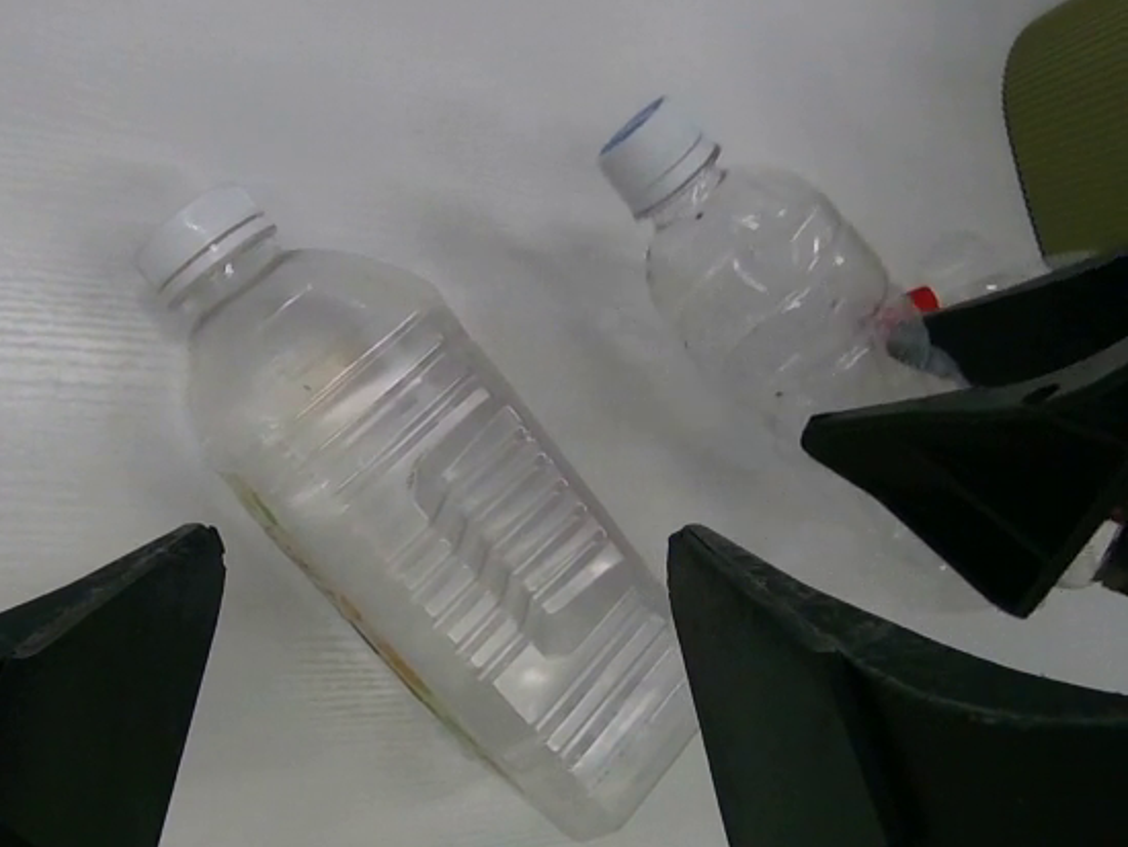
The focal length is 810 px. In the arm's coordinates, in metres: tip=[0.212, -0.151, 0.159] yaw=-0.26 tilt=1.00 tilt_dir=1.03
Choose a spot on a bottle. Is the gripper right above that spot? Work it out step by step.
Bottle: pixel (351, 413)
Spot straight below the gripper: (344, 523)
Gap right in the image ~ 0.001 m
Gap up in the image ~ 0.030 m
Image right, in the arm's axes = (cos(yaw), sin(yaw)) = (cos(-0.26), sin(-0.26)) = (0.966, -0.257)
Image up, in the arm's axes = (-sin(yaw), cos(yaw)) = (0.257, 0.966)
Move = gap right * image right + gap up * image up = 0.001 * (0.966, -0.257) + 0.030 * (0.257, 0.966) = (0.009, 0.029) m
Goal = tip + move = (0.212, -0.151) + (0.009, 0.029) = (0.221, -0.122) m
Length of the move = sqrt(0.009**2 + 0.029**2) = 0.030 m
Lined up (within 0.02 m)? 0.030 >= 0.02, so no
